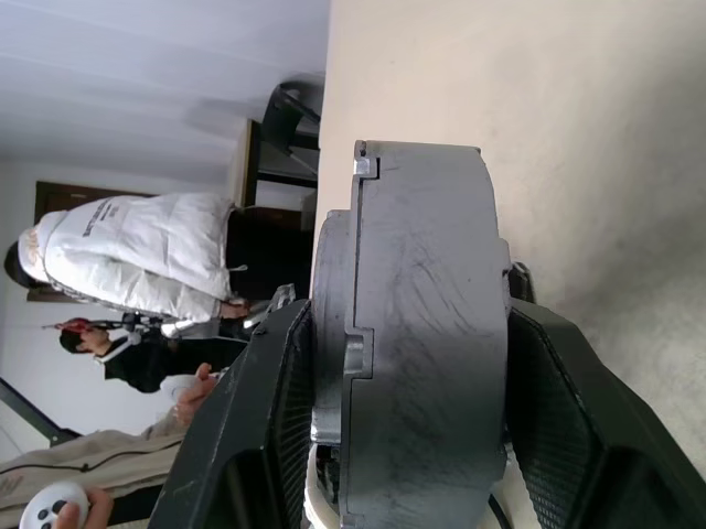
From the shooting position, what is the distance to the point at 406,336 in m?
0.07

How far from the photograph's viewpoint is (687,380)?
14.8cm

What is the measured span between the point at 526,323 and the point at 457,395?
19 millimetres

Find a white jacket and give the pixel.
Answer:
(145, 258)

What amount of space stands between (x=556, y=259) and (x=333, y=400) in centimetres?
16.4

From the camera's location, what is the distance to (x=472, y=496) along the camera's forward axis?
8.0cm

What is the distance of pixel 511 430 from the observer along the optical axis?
0.282 ft

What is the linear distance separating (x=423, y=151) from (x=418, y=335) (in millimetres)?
40

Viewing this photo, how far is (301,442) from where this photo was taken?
7.7cm

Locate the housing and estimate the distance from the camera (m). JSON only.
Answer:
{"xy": [419, 332], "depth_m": 0.075}

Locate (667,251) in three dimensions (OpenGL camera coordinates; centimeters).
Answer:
(11.9, 0.6, -15.8)

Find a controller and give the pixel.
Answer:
(55, 507)

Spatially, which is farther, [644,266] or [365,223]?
[644,266]

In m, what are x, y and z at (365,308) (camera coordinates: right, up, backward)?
(0.003, -0.007, -0.076)

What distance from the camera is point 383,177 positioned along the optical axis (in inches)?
3.45

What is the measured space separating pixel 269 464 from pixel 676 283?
6.39 inches

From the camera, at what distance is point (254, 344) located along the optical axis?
0.08m

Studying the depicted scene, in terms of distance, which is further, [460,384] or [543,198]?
[543,198]

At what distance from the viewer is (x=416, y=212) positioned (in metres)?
0.08

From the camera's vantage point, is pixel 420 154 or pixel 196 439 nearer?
pixel 196 439
